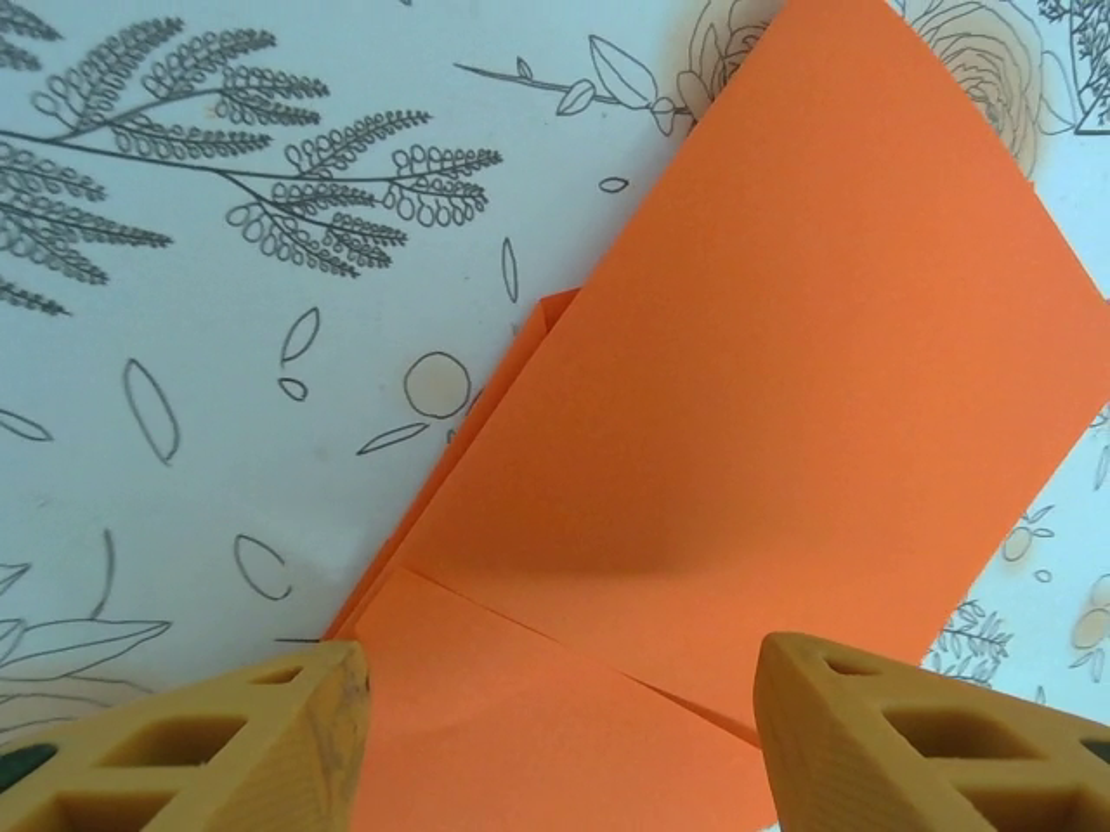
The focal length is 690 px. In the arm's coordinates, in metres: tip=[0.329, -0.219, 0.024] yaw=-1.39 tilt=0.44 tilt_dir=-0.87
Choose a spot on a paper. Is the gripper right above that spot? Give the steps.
Paper: pixel (798, 399)
Going straight down, the gripper lands at: (529, 624)
Gap right in the image ≈ 0.046 m
Gap up in the image ≈ 0.032 m
Image right, in the arm's axes = (cos(yaw), sin(yaw)) = (cos(-1.39), sin(-1.39)) = (0.180, -0.984)
Image up, in the arm's axes = (-sin(yaw), cos(yaw)) = (0.984, 0.180)
Move = gap right * image right + gap up * image up = 0.046 * (0.180, -0.984) + 0.032 * (0.984, 0.180) = (0.040, -0.040) m
Target = tip + move = (0.329, -0.219) + (0.040, -0.040) = (0.369, -0.259) m
Distance to move = sqrt(0.040^2 + (-0.040)^2) = 0.057 m
Lined up (within 0.02 m)? 0.057 >= 0.02, so no
